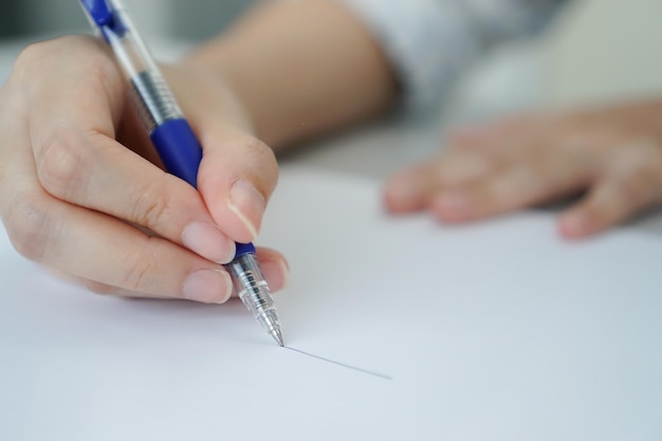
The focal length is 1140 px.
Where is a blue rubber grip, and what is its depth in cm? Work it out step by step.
Location: (184, 158)
Opposite edges: (162, 124), (244, 253)
Size in pixels = sqrt((244 - 162)^2 + (253 - 124)^2) = 153 px
Actual size: about 4.0 cm
Depth = focal length * actual size / size in pixels = 1140 * 4.0 / 153 = 29.8 cm
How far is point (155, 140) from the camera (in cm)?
30.0
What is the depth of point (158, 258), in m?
0.290
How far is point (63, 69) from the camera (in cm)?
30.5
